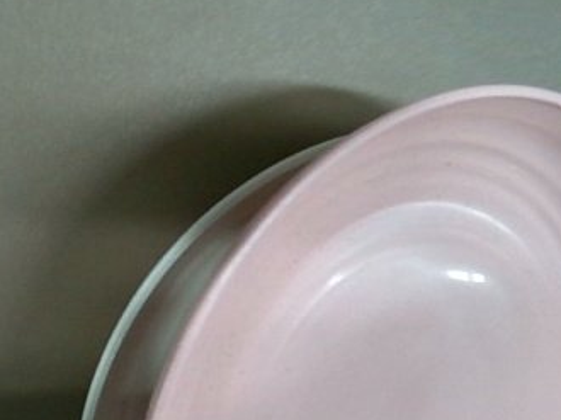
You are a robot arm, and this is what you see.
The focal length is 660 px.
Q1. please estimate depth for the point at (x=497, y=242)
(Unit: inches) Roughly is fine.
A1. Roughly 8 in from the viewpoint.

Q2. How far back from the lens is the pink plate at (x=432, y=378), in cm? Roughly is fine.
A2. I'd say 21 cm.

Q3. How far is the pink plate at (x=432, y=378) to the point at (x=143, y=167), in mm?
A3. About 108 mm apart.

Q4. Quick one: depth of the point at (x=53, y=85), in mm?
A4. The camera is 169 mm from the point at (x=53, y=85).

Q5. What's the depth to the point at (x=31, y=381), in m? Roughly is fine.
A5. I'd say 0.18 m.

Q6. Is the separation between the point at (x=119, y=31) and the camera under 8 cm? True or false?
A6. false

